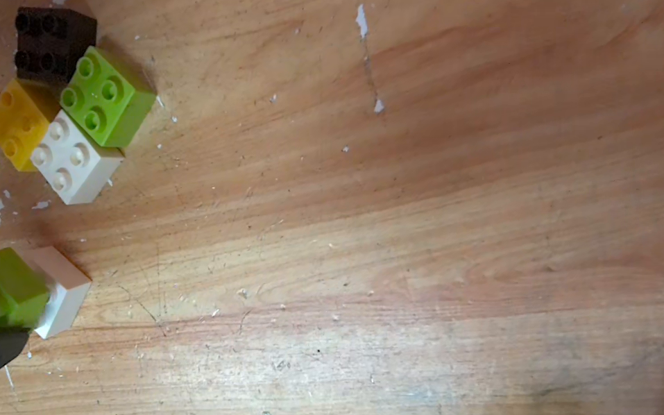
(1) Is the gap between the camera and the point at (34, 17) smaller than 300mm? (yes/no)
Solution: yes
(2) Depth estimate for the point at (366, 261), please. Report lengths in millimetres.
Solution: 208mm
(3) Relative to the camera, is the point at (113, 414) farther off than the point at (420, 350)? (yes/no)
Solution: yes
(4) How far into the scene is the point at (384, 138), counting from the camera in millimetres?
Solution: 202mm
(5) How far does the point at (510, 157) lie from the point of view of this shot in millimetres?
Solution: 194mm
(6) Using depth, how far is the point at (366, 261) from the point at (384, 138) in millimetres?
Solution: 50mm
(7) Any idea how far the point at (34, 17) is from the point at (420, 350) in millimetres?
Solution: 230mm
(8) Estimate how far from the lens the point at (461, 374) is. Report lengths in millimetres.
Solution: 205mm
